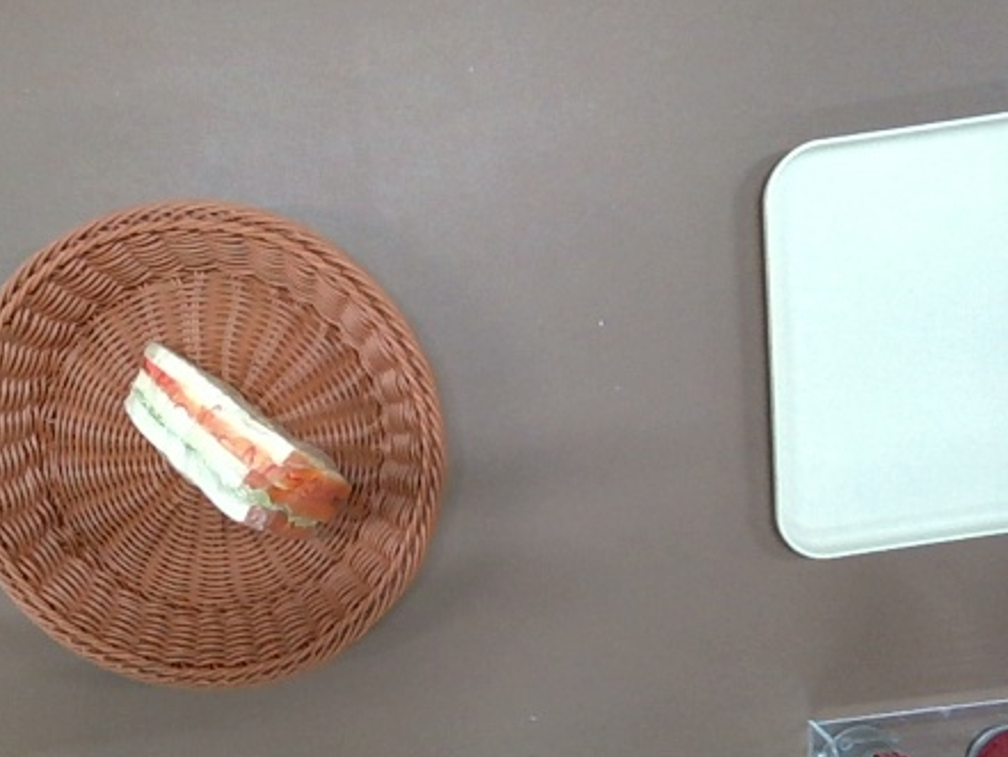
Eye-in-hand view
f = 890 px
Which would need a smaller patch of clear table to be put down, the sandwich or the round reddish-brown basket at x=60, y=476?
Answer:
The sandwich.
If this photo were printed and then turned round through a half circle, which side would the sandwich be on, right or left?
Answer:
Right.
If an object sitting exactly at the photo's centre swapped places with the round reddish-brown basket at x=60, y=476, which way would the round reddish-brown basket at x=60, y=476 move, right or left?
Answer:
Right.
